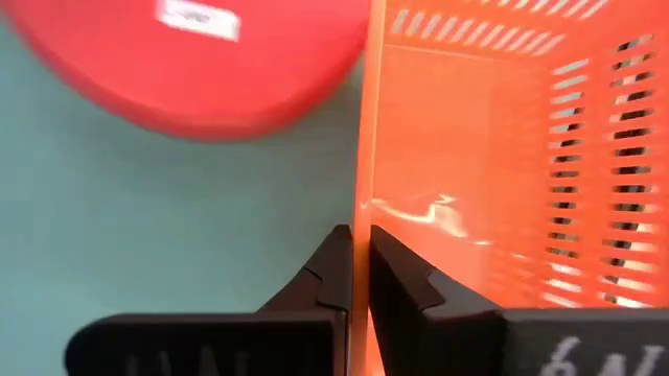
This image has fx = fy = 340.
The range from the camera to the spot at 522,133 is 19.6cm.
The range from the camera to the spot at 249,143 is 16.4cm.
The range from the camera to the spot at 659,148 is 14.7cm.
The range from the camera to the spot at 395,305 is 7.4cm.
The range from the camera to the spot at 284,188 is 16.9cm.
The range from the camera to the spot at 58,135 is 14.2cm.
